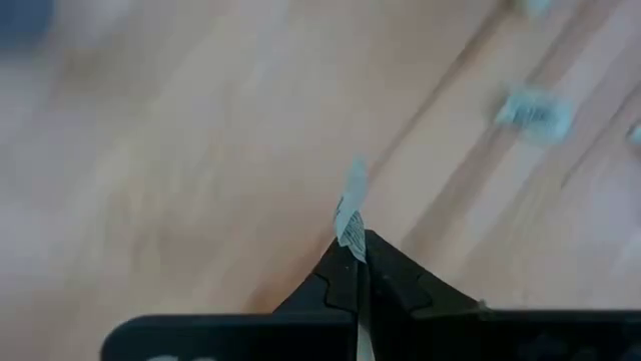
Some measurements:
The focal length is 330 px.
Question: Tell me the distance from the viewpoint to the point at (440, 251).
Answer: 22.3 cm

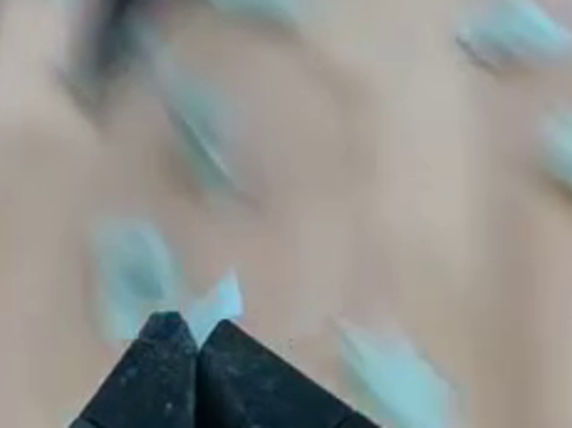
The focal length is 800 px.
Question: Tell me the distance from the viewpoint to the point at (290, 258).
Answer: 33.4 cm

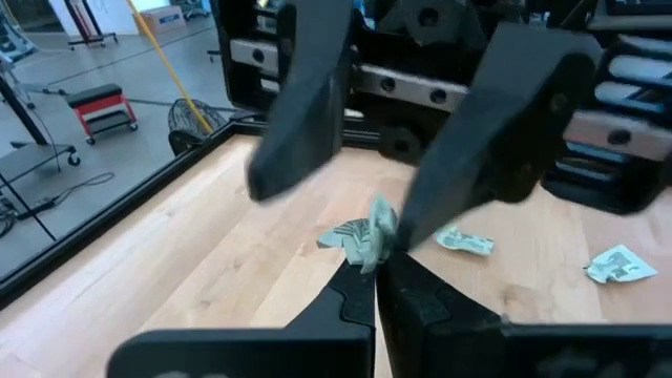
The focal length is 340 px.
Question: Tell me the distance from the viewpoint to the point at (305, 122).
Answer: 9.3 cm

